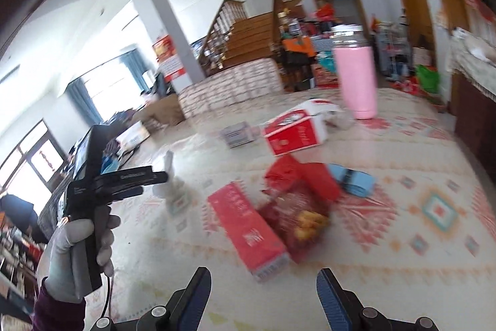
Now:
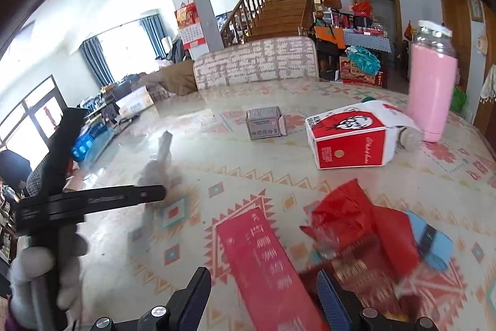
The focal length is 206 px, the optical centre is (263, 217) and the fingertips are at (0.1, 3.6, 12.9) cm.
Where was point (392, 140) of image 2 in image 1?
[320, 124]
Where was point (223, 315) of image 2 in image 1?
[215, 249]
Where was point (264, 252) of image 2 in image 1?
[235, 202]
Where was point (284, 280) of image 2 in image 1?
[246, 212]
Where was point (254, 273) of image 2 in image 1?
[229, 213]
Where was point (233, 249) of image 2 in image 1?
[218, 205]
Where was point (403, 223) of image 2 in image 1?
[322, 169]
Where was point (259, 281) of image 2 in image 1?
[232, 216]
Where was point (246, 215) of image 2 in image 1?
[225, 187]
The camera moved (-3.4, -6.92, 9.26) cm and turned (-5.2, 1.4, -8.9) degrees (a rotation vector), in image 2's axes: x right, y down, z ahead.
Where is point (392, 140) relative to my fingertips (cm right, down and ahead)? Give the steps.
In image 1: (320, 124)
Lens distortion: too large to triangulate
Depth by eye ~ 17.2 cm
Right of the camera ~ 13.6 cm
Down from the camera ~ -8.0 cm
From the fingertips = (right, down, depth) - fingertips = (13.6, -8.0, 17.2) - (0.1, 3.6, 12.9) = (13.5, -11.6, 4.3) cm
Between the fingers? no
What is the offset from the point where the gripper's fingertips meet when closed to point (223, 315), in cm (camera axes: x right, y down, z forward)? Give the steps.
In image 1: (215, 249)
Lens distortion: too large to triangulate
Depth by eye ~ 14.5 cm
Right of the camera ~ -3.0 cm
Down from the camera ~ 7.6 cm
From the fingertips = (right, down, depth) - fingertips = (-3.0, 7.6, 14.5) - (0.1, 3.6, 12.9) = (-3.1, 4.0, 1.6) cm
Between the fingers? no
